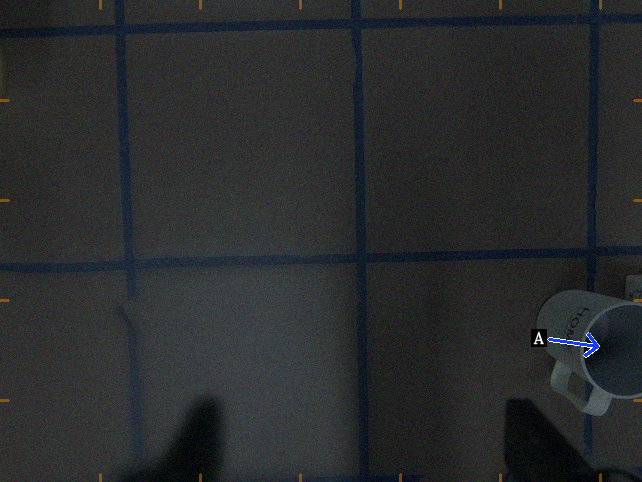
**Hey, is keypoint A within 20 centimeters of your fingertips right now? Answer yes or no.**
No.

